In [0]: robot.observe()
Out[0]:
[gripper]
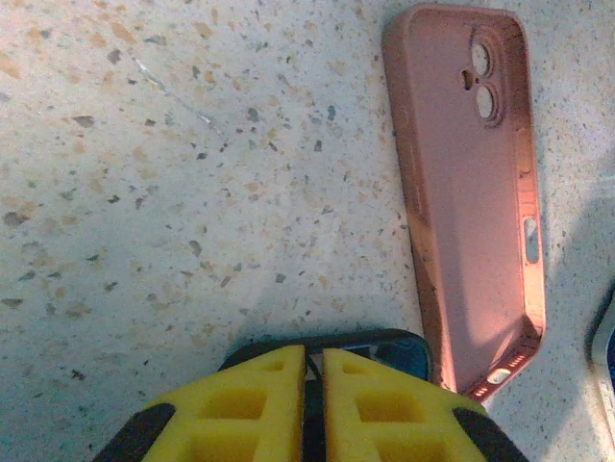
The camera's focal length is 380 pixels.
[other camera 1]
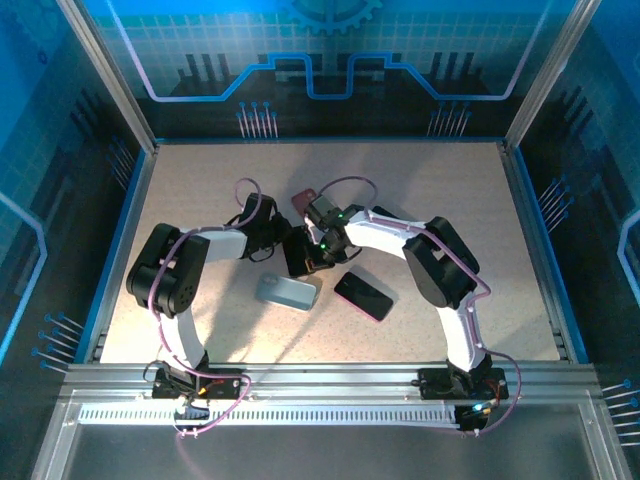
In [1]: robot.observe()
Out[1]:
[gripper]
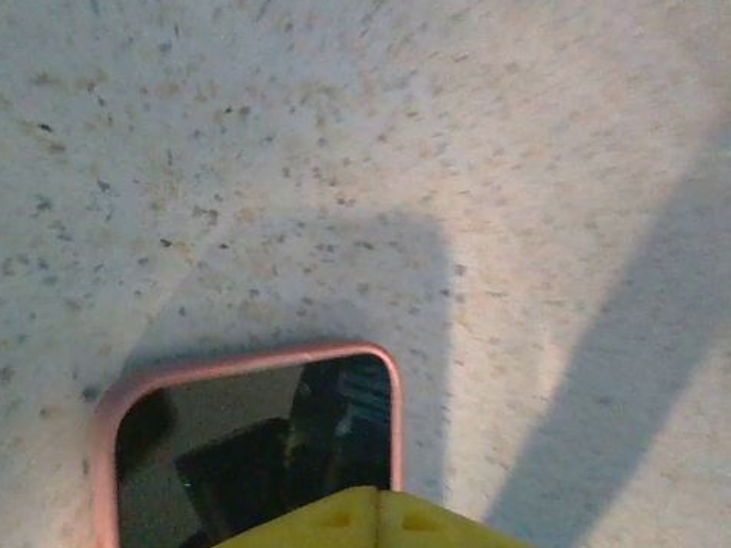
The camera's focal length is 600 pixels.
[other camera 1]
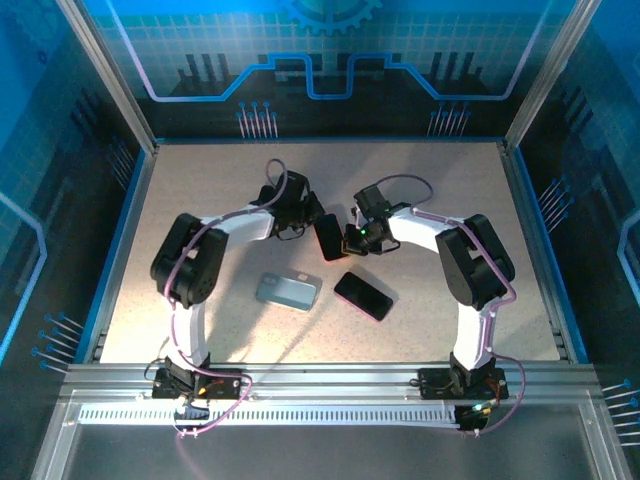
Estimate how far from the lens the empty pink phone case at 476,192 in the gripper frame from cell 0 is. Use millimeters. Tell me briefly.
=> Somewhere near 153 millimetres.
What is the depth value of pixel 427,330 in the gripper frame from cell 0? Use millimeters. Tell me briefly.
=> 138 millimetres.
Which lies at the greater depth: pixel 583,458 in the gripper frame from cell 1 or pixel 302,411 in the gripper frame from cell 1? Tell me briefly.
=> Looks like pixel 583,458 in the gripper frame from cell 1.
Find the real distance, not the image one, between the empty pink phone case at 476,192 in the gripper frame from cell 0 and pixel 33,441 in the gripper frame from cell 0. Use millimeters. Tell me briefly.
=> Straight line: 158 millimetres.
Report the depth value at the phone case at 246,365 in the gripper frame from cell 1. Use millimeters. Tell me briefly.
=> Roughly 131 millimetres from the viewpoint.
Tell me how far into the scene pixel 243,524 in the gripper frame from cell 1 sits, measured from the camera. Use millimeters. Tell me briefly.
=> Approximately 134 millimetres.
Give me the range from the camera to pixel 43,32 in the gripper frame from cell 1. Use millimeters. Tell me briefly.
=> I'd say 109 millimetres.
